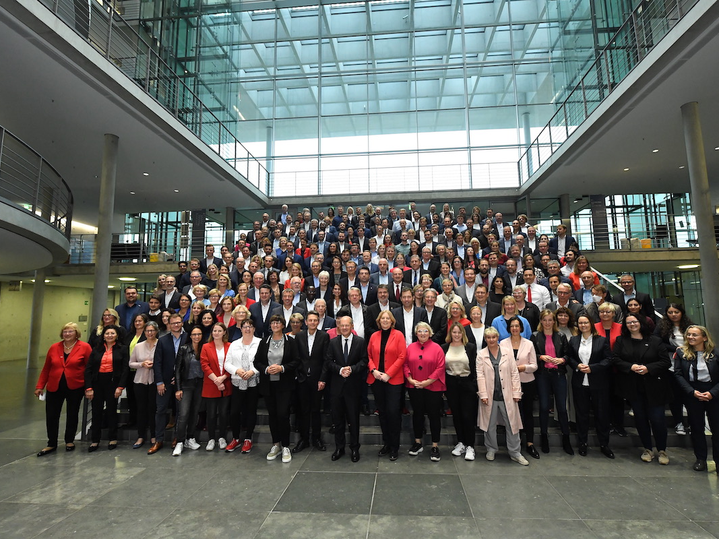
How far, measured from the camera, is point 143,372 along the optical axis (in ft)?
18.1

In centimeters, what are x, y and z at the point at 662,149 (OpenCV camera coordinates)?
(832, -330, 1105)

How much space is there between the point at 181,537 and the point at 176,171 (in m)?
11.8

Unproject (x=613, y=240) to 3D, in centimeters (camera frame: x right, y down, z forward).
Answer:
(864, -99, 1372)

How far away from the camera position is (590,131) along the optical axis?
33.4ft

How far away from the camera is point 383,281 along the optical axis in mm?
7306

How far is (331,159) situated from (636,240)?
1296cm

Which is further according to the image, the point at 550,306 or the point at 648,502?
the point at 550,306

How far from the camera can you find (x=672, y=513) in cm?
343

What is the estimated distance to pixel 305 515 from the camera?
11.7 ft

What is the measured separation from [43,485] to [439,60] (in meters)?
22.3

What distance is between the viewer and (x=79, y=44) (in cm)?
723

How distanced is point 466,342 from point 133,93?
8.37 meters

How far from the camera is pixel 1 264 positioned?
421 inches

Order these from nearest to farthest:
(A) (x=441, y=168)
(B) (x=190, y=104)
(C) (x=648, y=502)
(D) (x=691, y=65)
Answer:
(C) (x=648, y=502) < (D) (x=691, y=65) < (B) (x=190, y=104) < (A) (x=441, y=168)

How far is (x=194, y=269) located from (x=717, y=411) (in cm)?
789

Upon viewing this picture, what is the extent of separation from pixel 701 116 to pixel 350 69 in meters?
16.2

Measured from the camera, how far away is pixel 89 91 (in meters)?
8.32

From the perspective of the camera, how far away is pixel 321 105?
68.2 feet

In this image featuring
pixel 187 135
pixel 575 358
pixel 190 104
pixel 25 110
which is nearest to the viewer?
pixel 575 358

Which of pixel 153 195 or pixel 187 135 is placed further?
pixel 153 195

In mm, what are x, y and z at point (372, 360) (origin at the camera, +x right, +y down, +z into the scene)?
(163, 1111, 5048)

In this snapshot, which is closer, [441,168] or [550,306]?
[550,306]
